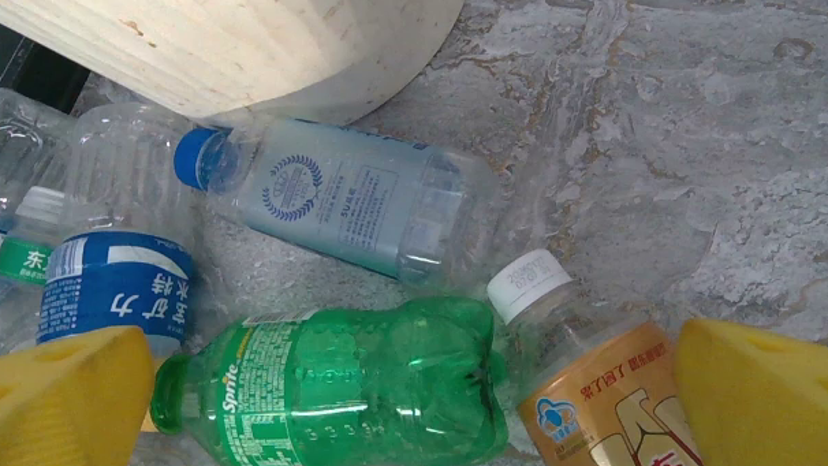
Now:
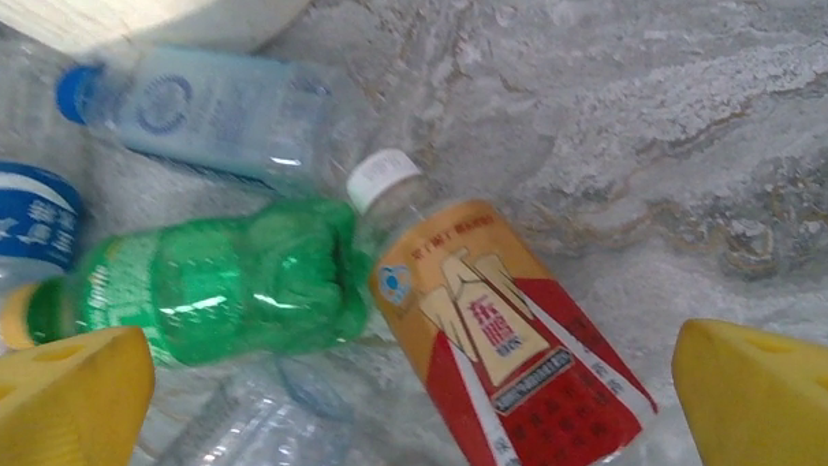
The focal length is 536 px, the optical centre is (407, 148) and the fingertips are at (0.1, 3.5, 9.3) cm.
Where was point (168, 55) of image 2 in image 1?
[294, 132]
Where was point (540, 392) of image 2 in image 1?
out of view
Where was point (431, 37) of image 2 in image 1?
[563, 109]
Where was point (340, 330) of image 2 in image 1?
[485, 453]
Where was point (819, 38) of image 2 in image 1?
out of view
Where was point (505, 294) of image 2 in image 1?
[694, 452]
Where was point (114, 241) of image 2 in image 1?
[243, 335]
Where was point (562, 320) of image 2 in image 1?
out of view
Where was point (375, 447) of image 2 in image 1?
out of view
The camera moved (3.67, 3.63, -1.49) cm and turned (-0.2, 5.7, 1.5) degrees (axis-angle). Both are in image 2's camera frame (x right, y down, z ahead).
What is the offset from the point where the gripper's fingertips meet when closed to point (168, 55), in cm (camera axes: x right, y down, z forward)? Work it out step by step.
In image 1: (294, 132)
Lens distortion: small
Corrected for the turn = (294, 132) rotated by (0.2, -5.7, -1.5) degrees = (236, 133)
Disparity in y = 133 − 55 = 78 px
Pixels from centre = 133 − 148 = -15 px
Depth = (focal length × move down − pixels from centre × move ahead) / disparity = (536 × 3.63 − (-15) × (-1.49)) / 78 = (1945.68 − 22.35) / 78 = 1923.33 / 78 = 24.7 cm
Right of the camera = (x − centre x) × depth / focal length = (168 − 407) × 24.7 / 536 = -11.0 cm
Down from the camera = (y − centre y) × depth / focal length = (55 − 148) × 24.7 / 536 = -4.3 cm
Offset = (right, down, depth) − fingertips = (-11.0, -4.3, 24.7) − (0.1, 3.5, 9.3) = (-11.1, -7.8, 15.4) cm
Is that point where the fingertips would close? no
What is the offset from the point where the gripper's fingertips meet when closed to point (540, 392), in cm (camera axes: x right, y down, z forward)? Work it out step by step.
In image 1: out of view, so can't triangulate
Depth ≈ 15.7 cm
Right of the camera = (x − centre x) × depth / focal length = (540 − 407) × 15.7 / 536 = 3.9 cm
Down from the camera = (y − centre y) × depth / focal length = (392 − 148) × 15.7 / 536 = 7.1 cm
Offset = (right, down, depth) − fingertips = (3.9, 7.1, 15.7) − (0.1, 3.5, 9.3) = (3.8, 3.6, 6.4) cm
Is that point where the fingertips would close? no
